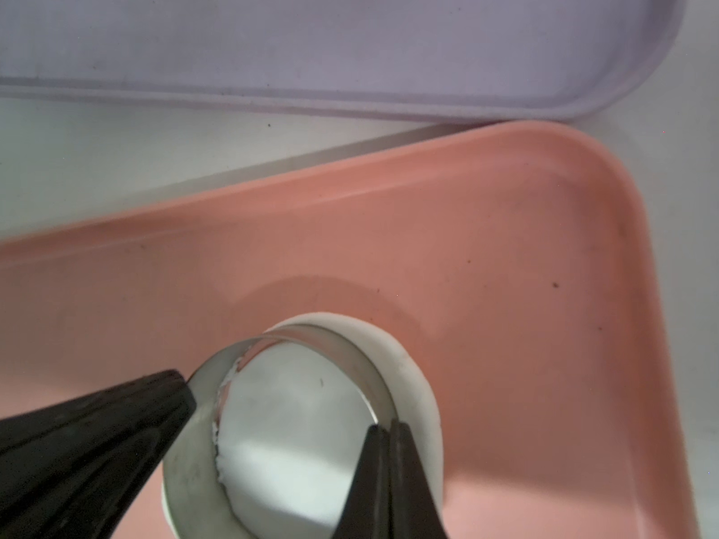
Input: how far away is the point at (365, 295) from the camera in this shot
(A) 216 millimetres (B) 112 millimetres
Output: (B) 112 millimetres
Input: how far away is the point at (616, 415) from the camera in this shot
(A) 87 millimetres (B) 227 millimetres (C) 140 millimetres (D) 367 millimetres
Output: (A) 87 millimetres
Input: Range to the point at (710, 197)?
(A) 82 millimetres (B) 163 millimetres (C) 42 millimetres
Output: (A) 82 millimetres
Input: Guess how far the point at (630, 152) is from the lens.
(A) 88 millimetres (B) 169 millimetres
Output: (A) 88 millimetres
Input: How far into the scene is the point at (600, 178), counting from the camera?
(A) 88 millimetres (B) 160 millimetres
Output: (A) 88 millimetres
